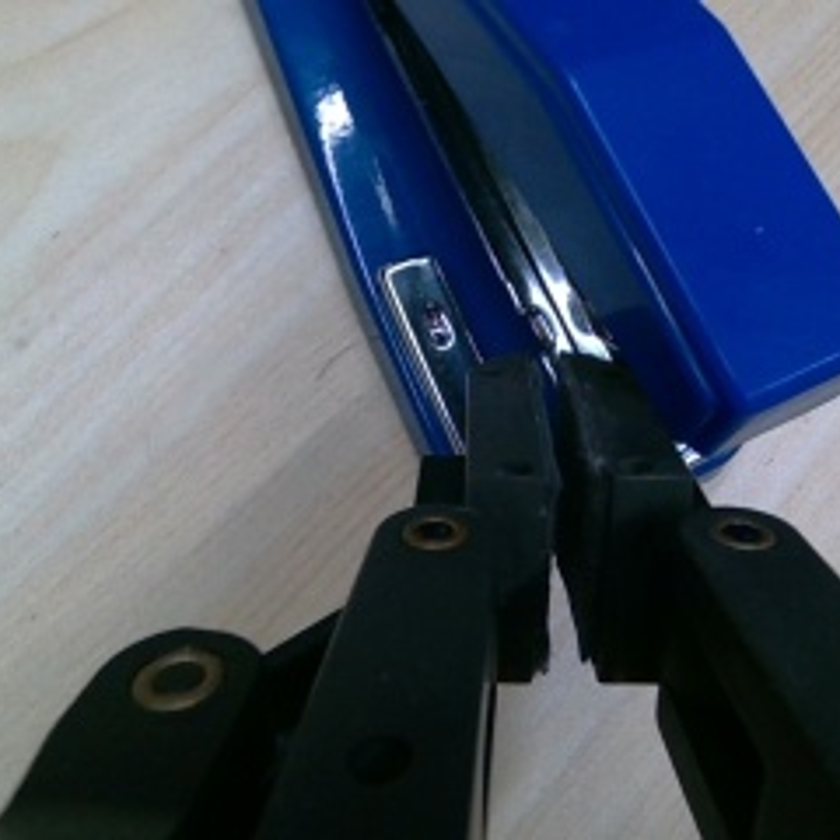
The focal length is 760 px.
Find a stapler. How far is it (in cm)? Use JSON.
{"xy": [579, 204], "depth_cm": 9.8}
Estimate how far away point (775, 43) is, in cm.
15.8
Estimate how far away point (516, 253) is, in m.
0.11
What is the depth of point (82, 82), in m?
0.13
